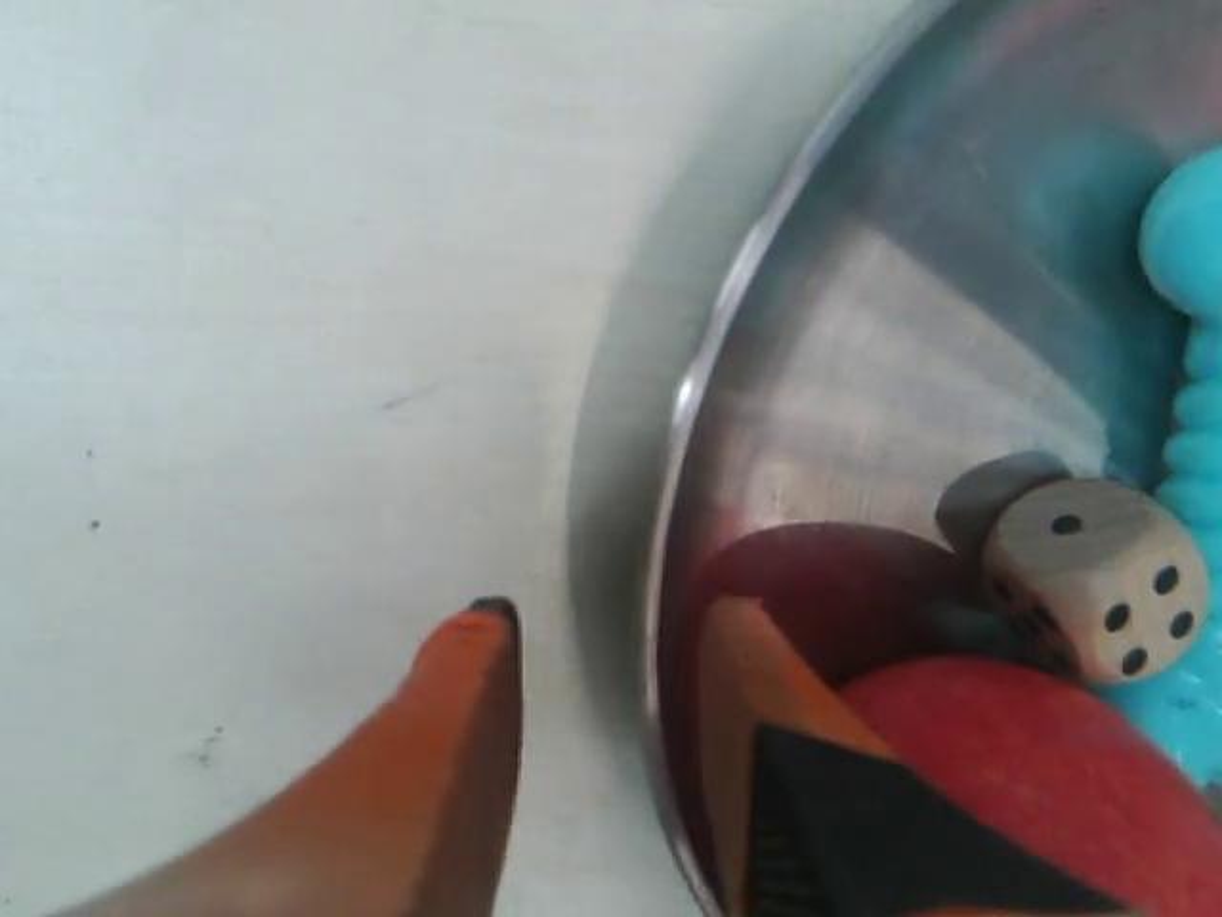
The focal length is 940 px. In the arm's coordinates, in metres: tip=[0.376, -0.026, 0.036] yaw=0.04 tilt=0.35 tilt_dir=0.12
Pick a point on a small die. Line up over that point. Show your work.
Small die: at (1096, 574)
Where the gripper would land: (516, 507)
Error right in the picture ≈ 0.080 m
Error up in the picture ≈ -0.001 m
Picture right, in the arm's axes = (cos(yaw), sin(yaw)) = (cos(0.04), sin(0.04)) = (0.999, 0.040)
Picture up, in the arm's axes = (-sin(yaw), cos(yaw)) = (-0.040, 0.999)
Move = error right * picture right + error up * picture up = 0.080 * (0.999, 0.040) + (-0.001) * (-0.040, 0.999) = (0.080, 0.002) m
New position = tip + move = (0.376, -0.026) + (0.080, 0.002) = (0.456, -0.024) m
Length of the move = sqrt(0.080^2 + 0.002^2) = 0.080 m
Lined up before moving (within 0.02 m)? 0.080 >= 0.02, so no
